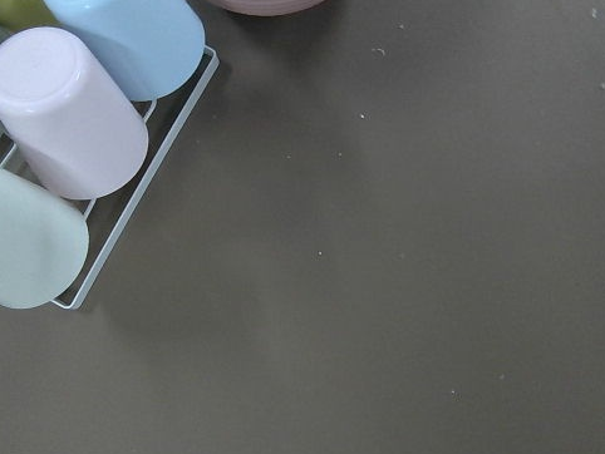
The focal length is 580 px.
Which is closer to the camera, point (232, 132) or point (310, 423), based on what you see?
point (310, 423)

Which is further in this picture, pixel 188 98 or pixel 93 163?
pixel 188 98

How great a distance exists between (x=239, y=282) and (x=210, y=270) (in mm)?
24

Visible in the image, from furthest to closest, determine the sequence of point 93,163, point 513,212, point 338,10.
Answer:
1. point 338,10
2. point 513,212
3. point 93,163

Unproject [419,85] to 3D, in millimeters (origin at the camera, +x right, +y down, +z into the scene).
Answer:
(90, -109, 456)

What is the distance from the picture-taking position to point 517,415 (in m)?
0.410

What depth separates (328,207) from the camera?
0.440 m

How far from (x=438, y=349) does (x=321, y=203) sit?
135 millimetres

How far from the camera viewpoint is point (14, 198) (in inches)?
11.81

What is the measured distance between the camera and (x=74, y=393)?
1.378 ft

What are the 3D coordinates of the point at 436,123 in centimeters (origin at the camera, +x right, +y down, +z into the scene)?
(10.1, -7.8, 45.0)

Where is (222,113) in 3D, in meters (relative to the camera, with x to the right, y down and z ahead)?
(-0.063, -0.089, 0.456)

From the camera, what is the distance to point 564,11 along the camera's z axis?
46.3cm

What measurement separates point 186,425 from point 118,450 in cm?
5.2

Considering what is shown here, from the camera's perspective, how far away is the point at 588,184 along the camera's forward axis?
43.8cm

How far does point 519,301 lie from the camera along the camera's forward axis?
1.391 feet

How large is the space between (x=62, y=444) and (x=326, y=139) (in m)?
0.299

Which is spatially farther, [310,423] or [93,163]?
[310,423]

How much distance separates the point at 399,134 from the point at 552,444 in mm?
243

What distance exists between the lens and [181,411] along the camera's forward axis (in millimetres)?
416

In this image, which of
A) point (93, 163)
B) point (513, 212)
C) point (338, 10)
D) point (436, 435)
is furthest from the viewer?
point (338, 10)

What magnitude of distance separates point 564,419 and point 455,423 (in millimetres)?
74

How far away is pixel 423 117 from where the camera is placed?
1.480 feet
